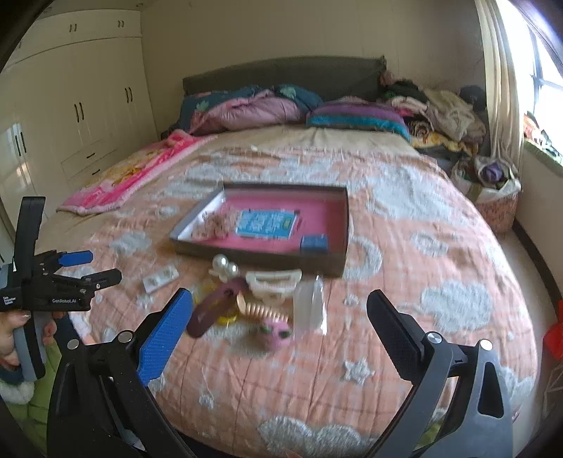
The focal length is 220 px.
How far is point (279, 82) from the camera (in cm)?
173.2
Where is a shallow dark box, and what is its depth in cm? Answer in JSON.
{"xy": [331, 263], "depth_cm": 28.5}
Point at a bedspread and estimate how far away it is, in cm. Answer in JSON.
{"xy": [323, 396], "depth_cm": 17.6}
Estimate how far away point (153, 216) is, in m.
0.49
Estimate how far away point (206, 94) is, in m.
1.29
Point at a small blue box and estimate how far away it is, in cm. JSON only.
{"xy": [317, 242], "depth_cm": 32.1}
